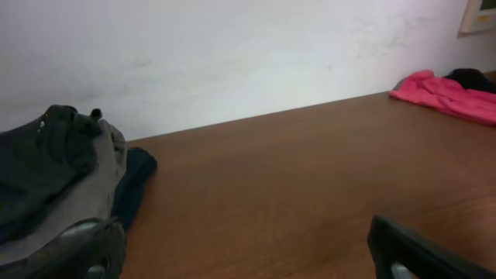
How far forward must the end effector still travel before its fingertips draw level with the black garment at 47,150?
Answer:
about 21 centimetres
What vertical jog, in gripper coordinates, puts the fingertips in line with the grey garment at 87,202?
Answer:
13 centimetres down
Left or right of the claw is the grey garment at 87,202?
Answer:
left
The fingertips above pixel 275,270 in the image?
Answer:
yes
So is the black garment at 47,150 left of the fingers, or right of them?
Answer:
left
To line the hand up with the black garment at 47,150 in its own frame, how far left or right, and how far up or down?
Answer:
26 centimetres left; 8 centimetres down
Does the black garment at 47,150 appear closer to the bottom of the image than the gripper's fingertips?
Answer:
no
